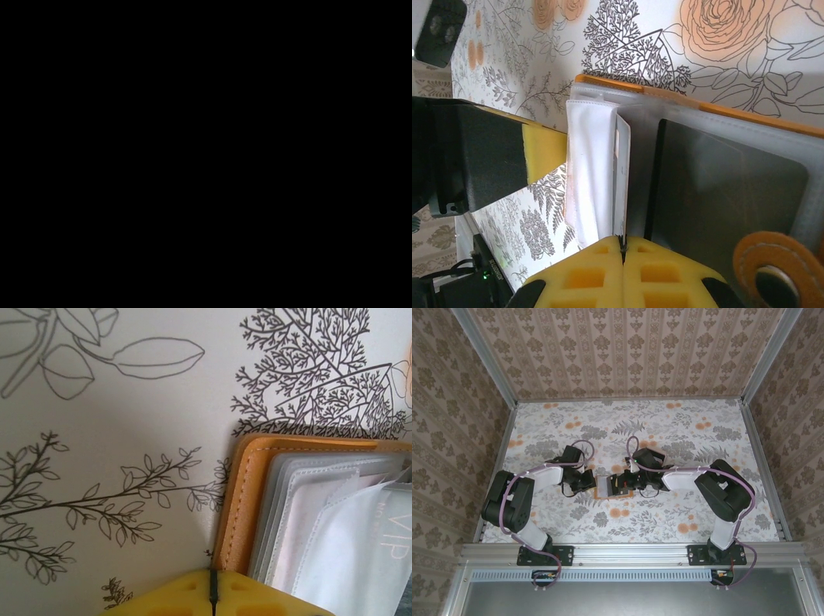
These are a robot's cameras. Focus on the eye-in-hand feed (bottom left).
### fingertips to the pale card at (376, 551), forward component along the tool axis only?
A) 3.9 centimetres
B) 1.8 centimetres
B

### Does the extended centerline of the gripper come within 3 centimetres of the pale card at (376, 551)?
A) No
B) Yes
A

